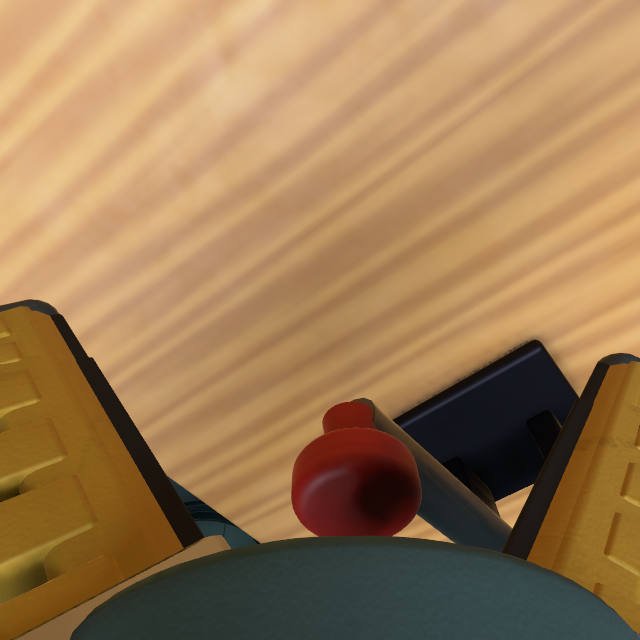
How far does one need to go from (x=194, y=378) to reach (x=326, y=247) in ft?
0.365

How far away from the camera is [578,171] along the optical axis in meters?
0.236

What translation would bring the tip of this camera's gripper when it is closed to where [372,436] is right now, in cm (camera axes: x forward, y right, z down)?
(0.5, 1.0, 1.3)

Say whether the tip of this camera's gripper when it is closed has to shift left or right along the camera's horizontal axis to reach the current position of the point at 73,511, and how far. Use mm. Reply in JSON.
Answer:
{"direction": "left", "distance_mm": 32}

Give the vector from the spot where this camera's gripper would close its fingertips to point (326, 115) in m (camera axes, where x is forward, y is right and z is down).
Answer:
(0.105, 0.000, -0.103)

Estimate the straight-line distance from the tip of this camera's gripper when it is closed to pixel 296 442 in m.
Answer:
0.217

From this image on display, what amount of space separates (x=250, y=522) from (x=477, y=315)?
0.714ft

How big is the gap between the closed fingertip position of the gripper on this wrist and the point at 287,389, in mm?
187

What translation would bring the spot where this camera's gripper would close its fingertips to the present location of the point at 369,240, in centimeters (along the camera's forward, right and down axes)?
(13.5, 2.2, -5.4)

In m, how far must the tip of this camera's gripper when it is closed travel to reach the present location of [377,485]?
0.026

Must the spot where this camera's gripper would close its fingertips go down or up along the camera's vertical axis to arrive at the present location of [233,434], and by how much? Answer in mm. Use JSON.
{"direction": "down", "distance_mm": 57}

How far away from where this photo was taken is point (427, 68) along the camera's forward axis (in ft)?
0.699

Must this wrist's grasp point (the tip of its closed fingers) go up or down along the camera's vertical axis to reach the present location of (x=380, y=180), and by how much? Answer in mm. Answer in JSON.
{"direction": "up", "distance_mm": 79}

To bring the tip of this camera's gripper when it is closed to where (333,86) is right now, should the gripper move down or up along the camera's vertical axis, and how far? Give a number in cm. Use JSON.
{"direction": "up", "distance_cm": 11.3}

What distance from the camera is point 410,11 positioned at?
0.202 metres

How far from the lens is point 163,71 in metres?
0.213

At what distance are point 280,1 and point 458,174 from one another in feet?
0.342

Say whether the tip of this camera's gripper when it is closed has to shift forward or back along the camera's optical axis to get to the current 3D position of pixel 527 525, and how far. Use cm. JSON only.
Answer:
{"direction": "back", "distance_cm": 4.6}

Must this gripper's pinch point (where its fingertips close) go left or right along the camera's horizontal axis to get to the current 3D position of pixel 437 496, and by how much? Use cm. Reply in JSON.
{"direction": "right", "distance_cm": 3.4}

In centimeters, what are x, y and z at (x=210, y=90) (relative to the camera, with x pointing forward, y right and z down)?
(21.7, -4.6, -9.7)
